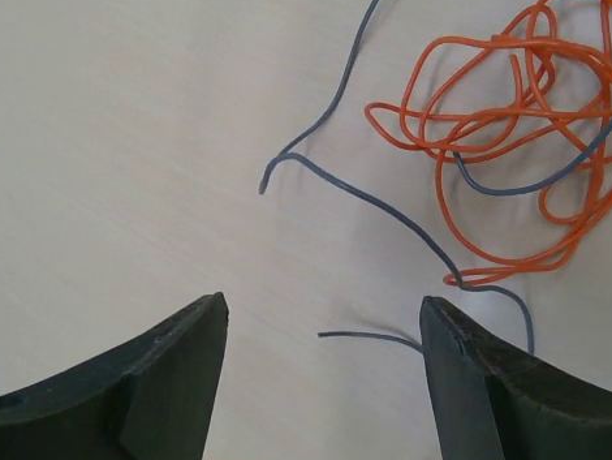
<question>More than 40 centimeters between the camera and the spot at [425, 21]? (Y/N)</question>
<answer>N</answer>
<question>Okay, the spot at [199, 377] versus the spot at [313, 127]: which one's closer to the camera? Answer in a sentence.</question>
<answer>Between the spot at [199, 377] and the spot at [313, 127], the one more in the foreground is the spot at [199, 377].</answer>
<question>Depth to the spot at [263, 94], please. Report lengths in cm. Tell me briefly.</question>
<answer>The spot at [263, 94] sits 21.4 centimeters from the camera.</answer>
<question>Given 12 centimeters, is the spot at [110, 127] nearer the camera than that? (Y/N)</question>
<answer>N</answer>
<question>Say which is more distant from the camera: the spot at [434, 314] or the spot at [564, 295]. Answer in a sentence.</question>
<answer>Of the spot at [434, 314] and the spot at [564, 295], the camera is farther from the spot at [564, 295].</answer>
<question>how far apart the spot at [434, 314] and the spot at [199, 377]
Report lengths in cm. Answer in a sentence.</question>
<answer>distance from the spot at [434, 314] to the spot at [199, 377] is roughly 6.1 centimeters</answer>
